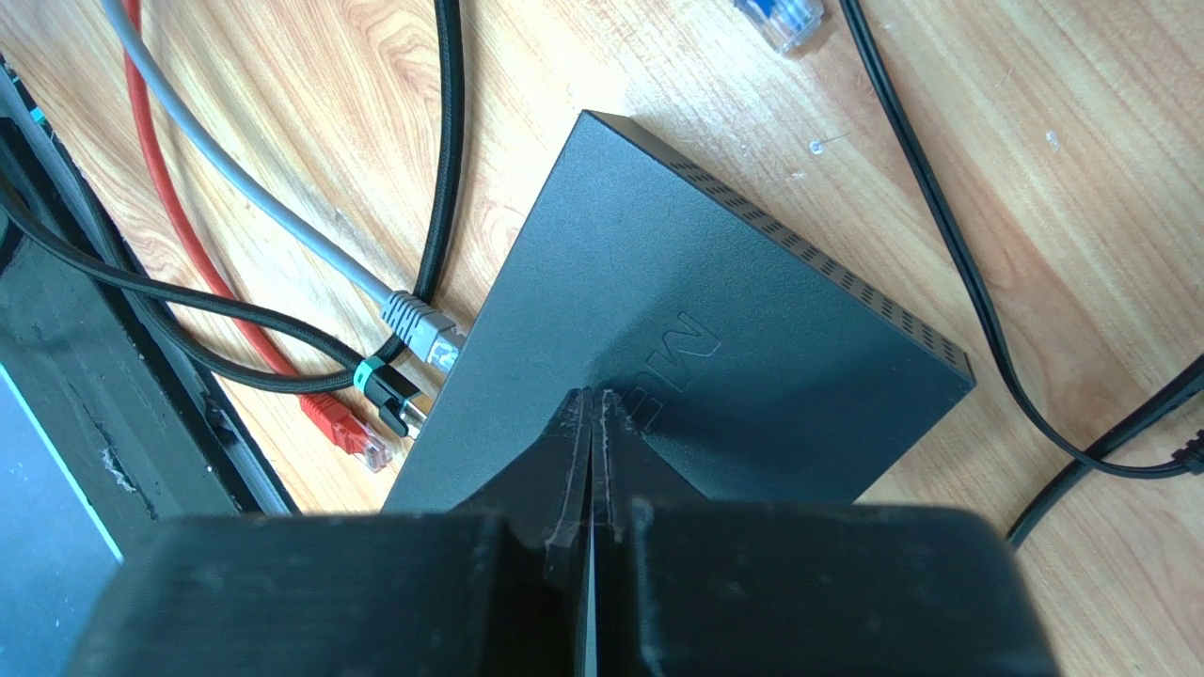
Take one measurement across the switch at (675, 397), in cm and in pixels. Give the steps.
Physical size: about 10.0 cm
Endpoints: (484, 302), (864, 491)
Size in the image = sqrt((864 - 484)^2 + (491 - 302)^2) = 424 px
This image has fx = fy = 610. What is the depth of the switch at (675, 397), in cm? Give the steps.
Distance = focal length * physical size / size in the image = 610 * 10.0 / 424 = 14.4 cm
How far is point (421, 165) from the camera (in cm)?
19.1
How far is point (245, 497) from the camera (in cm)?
28.5
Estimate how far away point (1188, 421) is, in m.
0.12
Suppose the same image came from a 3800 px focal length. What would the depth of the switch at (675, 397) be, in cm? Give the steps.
Distance = focal length * physical size / size in the image = 3800 * 10.0 / 424 = 89.6 cm
